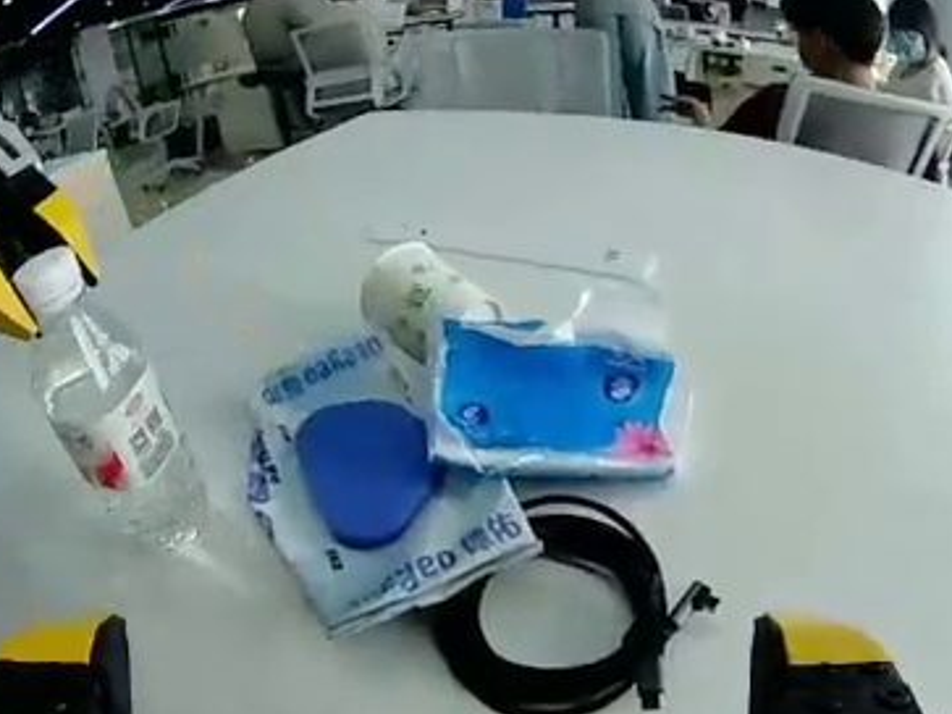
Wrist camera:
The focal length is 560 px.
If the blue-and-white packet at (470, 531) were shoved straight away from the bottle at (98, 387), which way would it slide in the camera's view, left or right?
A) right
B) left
A

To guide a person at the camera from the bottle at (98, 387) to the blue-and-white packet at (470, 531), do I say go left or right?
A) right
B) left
A

